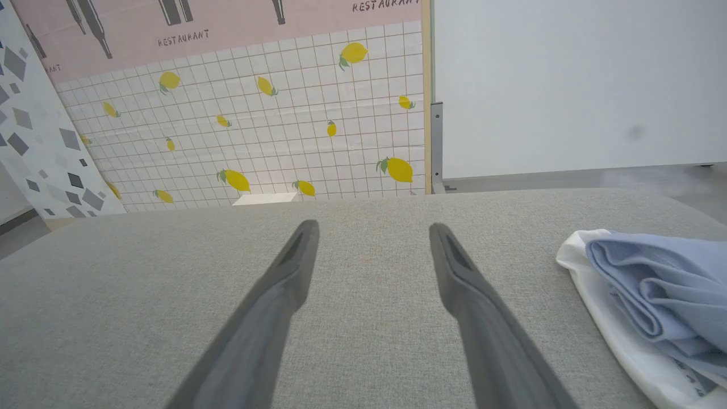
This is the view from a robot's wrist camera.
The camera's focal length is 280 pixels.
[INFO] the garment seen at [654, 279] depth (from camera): 16.7 centimeters
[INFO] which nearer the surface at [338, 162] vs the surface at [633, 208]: the surface at [633, 208]
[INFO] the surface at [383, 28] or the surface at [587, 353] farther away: the surface at [383, 28]
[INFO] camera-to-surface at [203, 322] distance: 24.6 centimeters
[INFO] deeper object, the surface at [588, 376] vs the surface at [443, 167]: the surface at [443, 167]
